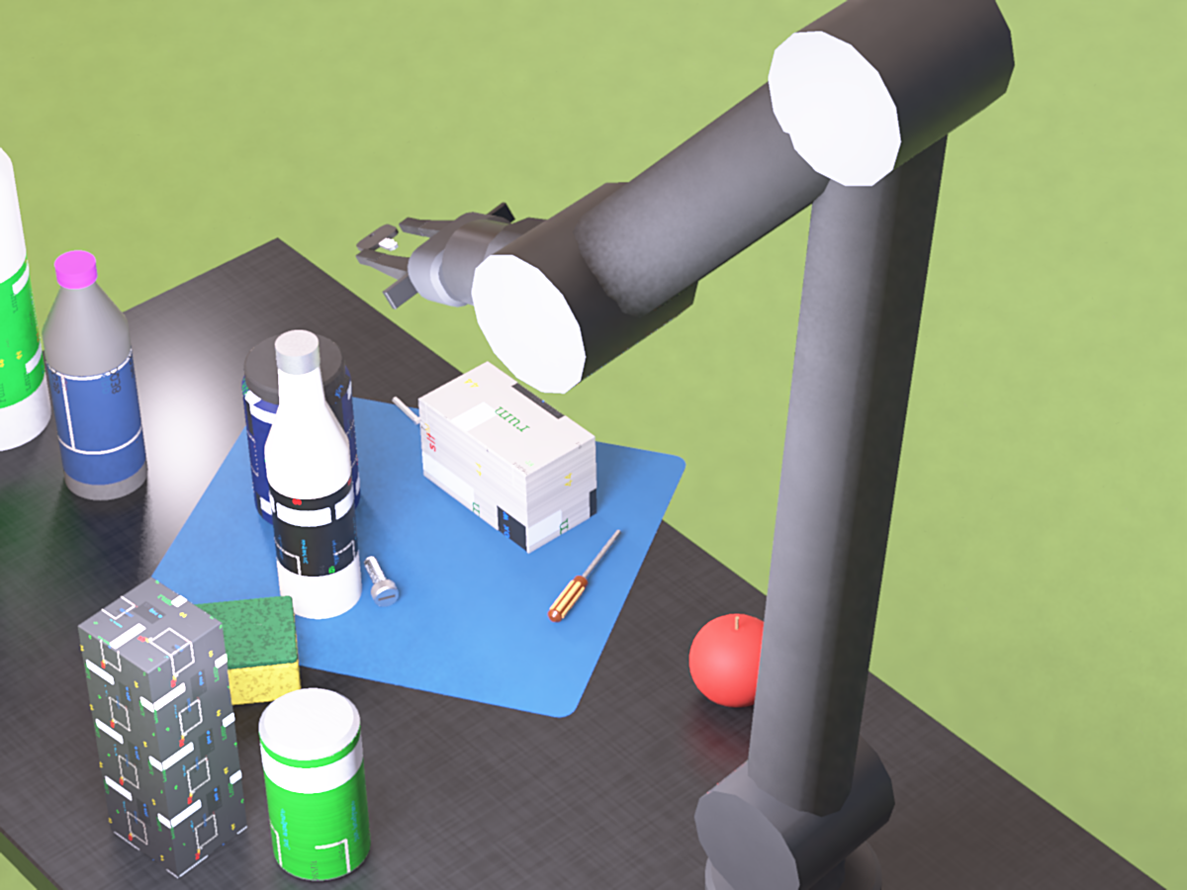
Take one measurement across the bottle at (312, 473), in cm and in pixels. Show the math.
Physical size ~ 5.8 cm
Edges: (268, 478), (350, 470)
Size in the image = sqrt((350 - 268)**2 + (478 - 470)**2) = 82 px
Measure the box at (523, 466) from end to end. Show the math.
Physical size ~ 15.5 cm
Edges: (427, 394), (591, 516)
Size in the image = sqrt((591 - 427)**2 + (516 - 394)**2) = 204 px
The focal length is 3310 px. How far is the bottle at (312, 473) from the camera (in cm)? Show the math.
Distance = focal length * physical size / size in the image = 3310 * 5.8 / 82 = 234.1 cm
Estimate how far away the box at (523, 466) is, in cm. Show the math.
Distance = focal length * physical size / size in the image = 3310 * 15.5 / 204 = 251.5 cm
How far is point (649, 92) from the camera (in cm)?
414.3
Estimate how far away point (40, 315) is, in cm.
380.9
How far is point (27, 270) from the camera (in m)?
2.533
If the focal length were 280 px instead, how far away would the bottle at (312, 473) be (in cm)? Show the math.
Distance = focal length * physical size / size in the image = 280 * 5.8 / 82 = 19.8 cm
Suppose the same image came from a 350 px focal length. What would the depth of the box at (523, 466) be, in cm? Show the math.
Distance = focal length * physical size / size in the image = 350 * 15.5 / 204 = 26.6 cm
